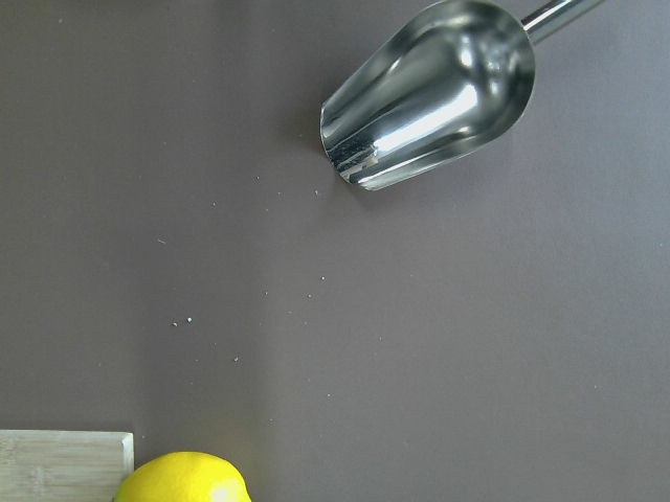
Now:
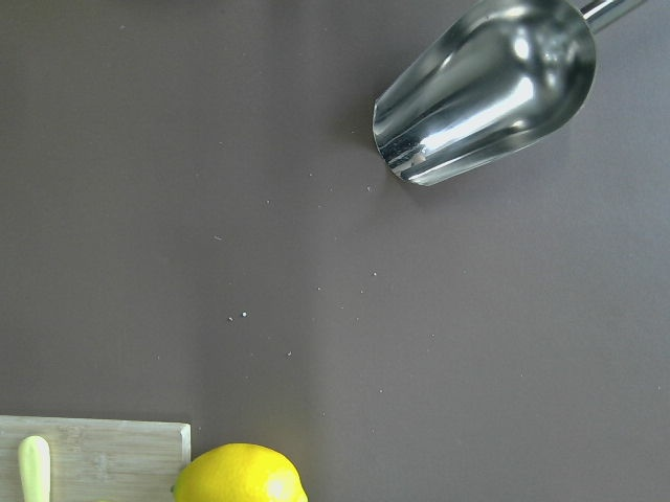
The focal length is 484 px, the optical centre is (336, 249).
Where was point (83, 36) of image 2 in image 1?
[18, 28]
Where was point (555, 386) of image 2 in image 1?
[498, 386]
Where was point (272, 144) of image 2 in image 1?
[219, 146]
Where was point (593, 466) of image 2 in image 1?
[534, 464]
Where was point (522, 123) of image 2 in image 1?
[468, 130]
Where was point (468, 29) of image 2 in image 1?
[414, 35]
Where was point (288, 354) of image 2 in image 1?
[235, 359]
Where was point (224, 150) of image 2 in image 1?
[169, 150]
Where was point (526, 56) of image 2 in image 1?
[470, 64]
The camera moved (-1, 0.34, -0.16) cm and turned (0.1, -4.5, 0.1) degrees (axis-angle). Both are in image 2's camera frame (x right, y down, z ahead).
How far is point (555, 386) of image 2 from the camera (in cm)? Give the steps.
In image 1: (498, 386)
Lens distortion: small
With the camera's turn undone = (498, 386) rotated by (-0.1, 4.5, -0.1) degrees = (542, 391)
Shift in x = 542 - 555 = -13 px
Pixels from centre = 542 - 336 = 206 px
Depth = (focal length × move right - pixels from centre × move ahead) / shift = (484 × (-1) - 206 × (-0.16)) / (-13) = (-484 - (-32.96)) / (-13) = -451.04 / (-13) = 34.7 cm
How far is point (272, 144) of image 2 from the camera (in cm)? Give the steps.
In image 1: (219, 146)
Lens distortion: small
With the camera's turn undone = (219, 146) rotated by (-0.1, 4.5, -0.1) degrees = (258, 149)
Shift in x = 258 - 272 = -14 px
Pixels from centre = 258 - 336 = -78 px
Depth = (focal length × move right - pixels from centre × move ahead) / shift = (484 × (-1) - (-78) × (-0.16)) / (-14) = (-484 - 12.48) / (-14) = -496.48 / (-14) = 35.5 cm
